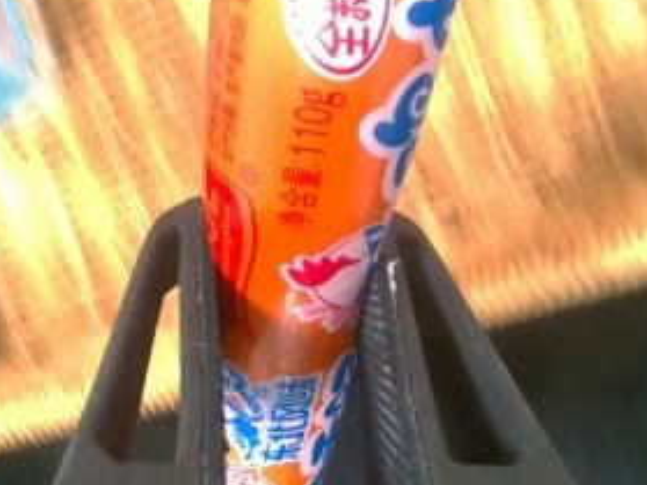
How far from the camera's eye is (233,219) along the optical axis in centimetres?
10.4

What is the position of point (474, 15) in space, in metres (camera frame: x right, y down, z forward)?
(0.043, -0.066, 0.229)

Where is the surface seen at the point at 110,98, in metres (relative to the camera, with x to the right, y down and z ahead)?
(-0.072, -0.048, 0.248)

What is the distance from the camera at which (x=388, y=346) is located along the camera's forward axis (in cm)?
10.3

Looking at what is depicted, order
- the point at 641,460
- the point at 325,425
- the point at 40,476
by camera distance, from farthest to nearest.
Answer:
the point at 40,476
the point at 641,460
the point at 325,425

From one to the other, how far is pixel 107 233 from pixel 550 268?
14.6cm

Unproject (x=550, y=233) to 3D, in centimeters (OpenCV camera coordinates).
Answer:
(6.6, -0.3, 23.4)

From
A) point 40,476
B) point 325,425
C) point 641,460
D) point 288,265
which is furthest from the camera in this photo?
point 40,476

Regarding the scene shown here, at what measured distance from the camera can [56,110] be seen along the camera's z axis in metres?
0.250

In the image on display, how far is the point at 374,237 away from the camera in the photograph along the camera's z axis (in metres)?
0.107

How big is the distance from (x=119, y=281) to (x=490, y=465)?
19.1 cm

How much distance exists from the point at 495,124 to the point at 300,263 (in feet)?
0.472

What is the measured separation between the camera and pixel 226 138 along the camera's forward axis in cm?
9.9

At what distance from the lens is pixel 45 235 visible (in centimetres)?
25.6

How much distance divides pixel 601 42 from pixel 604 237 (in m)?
0.070

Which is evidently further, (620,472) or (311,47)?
(620,472)

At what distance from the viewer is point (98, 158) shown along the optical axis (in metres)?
0.251

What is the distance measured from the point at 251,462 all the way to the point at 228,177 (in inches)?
2.15

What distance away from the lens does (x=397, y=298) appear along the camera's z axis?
10.6cm

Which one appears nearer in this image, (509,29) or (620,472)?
(509,29)

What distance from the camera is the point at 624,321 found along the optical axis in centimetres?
24.4

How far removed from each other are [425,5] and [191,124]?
6.64 inches
